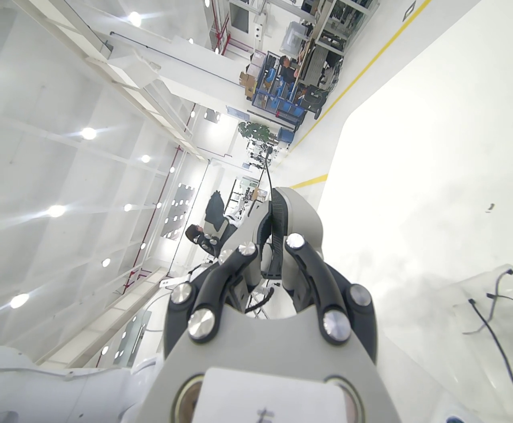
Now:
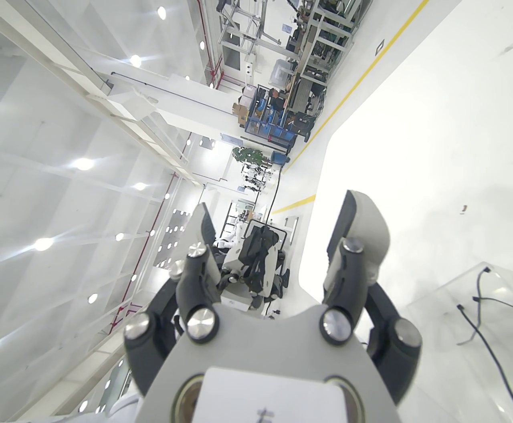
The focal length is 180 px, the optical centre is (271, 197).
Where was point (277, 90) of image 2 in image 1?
[289, 59]
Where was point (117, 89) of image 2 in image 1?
[117, 52]
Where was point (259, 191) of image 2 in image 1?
[263, 169]
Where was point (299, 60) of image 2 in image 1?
[315, 24]
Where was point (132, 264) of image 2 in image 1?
[140, 233]
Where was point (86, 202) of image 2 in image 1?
[93, 172]
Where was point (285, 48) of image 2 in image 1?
[300, 8]
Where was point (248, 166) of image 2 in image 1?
[254, 143]
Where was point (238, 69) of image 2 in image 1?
[246, 31]
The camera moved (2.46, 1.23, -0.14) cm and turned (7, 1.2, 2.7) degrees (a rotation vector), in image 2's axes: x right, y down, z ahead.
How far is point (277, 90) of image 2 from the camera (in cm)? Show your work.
Same point in image 1: (289, 59)
Lens distortion: small
Without the rotation = (289, 59) rotated by (-7, -1.2, -2.7) degrees = (278, 91)
Shift in x = 278 - 277 = 1 px, too small to triangulate
Depth ≈ 408.7 cm
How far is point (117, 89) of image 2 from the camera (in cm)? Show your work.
Same point in image 1: (117, 52)
Lens distortion: small
Without the rotation = (117, 52) rotated by (-7, -1.2, -2.7) degrees = (118, 90)
Shift in x = 118 - 117 = 1 px, too small to triangulate
Depth ≈ 375.8 cm
